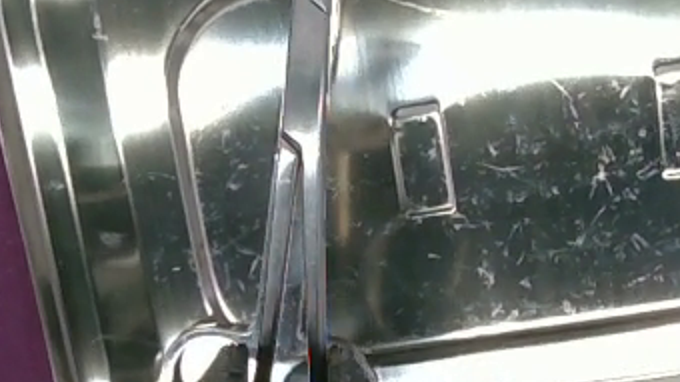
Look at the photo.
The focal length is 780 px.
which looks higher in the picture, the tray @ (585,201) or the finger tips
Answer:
the tray @ (585,201)
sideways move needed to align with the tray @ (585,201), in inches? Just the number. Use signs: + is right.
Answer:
2.6
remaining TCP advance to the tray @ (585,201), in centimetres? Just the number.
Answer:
4.3
